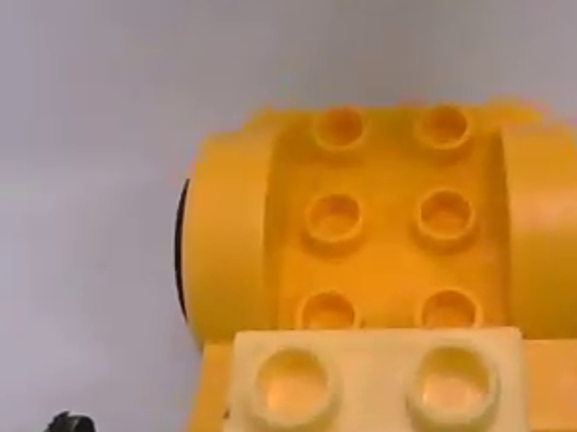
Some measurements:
Is the distance from the camera to the car at (387, 198) smaller than the distance from the camera to pixel (418, 394)?
1. No 2. Yes
-> 1
Camera-to-pixel (406, 72) range?
1. 0.155 meters 2. 0.077 meters 3. 0.038 meters
-> 1
Is pixel (133, 98) nearer to the camera than pixel (358, 256), or the other way round?
1. pixel (358, 256) 2. pixel (133, 98)
-> 1
Work out how far pixel (189, 229) is from the camera's viewpoint.
1. 0.051 meters 2. 0.105 meters
-> 2
the depth at pixel (52, 406)?
1. 0.078 meters 2. 0.028 meters 3. 0.129 meters 4. 0.047 meters
-> 3
Looking at this photo, what's the depth of pixel (175, 183)?
1. 0.242 meters 2. 0.149 meters
-> 2
